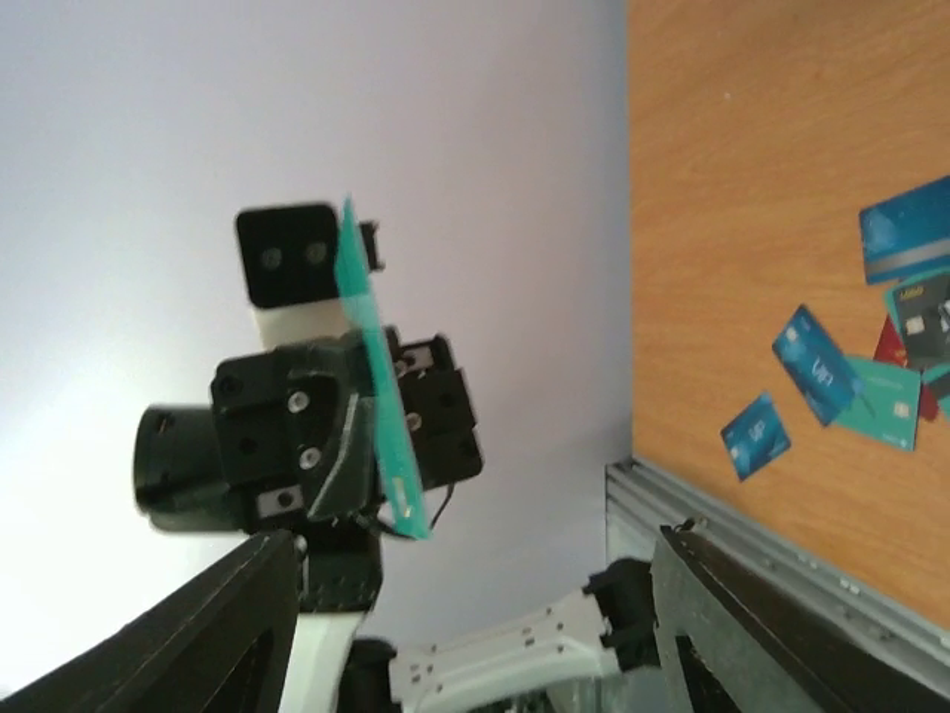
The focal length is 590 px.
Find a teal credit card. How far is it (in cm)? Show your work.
Location: (882, 415)
Endpoints: (873, 437), (889, 364)
Span in pixels = sqrt((889 - 873)^2 + (437 - 364)^2) = 75 px
Real span: about 5.3 cm
Depth = focal length * real span / span in pixels = 590 * 5.3 / 75 = 41.7 cm
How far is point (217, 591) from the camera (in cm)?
7.1
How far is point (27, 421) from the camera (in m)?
0.67
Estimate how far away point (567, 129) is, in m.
0.78
